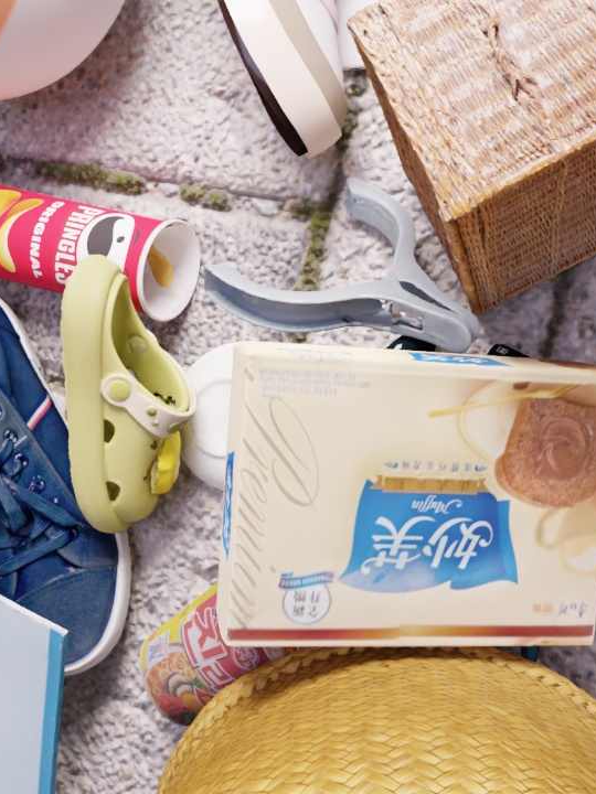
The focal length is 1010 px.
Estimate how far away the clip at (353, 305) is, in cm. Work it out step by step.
Edge pixels: (206, 291), (442, 291)
Actual span across the line of sight: about 14.0 cm
Span in pixels = 442 - 206 = 236 px
Distance from the camera = focal length * actual span / span in pixels = 1010 * 14.0 / 236 = 59.9 cm
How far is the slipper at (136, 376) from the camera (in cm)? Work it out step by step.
Edge pixels: (103, 256), (120, 532)
Actual span across the line of sight: about 18.1 cm
Span in pixels = sqrt((120 - 103)^2 + (532 - 256)^2) = 277 px
Distance from the camera = focal length * actual span / span in pixels = 1010 * 18.1 / 277 = 66.0 cm
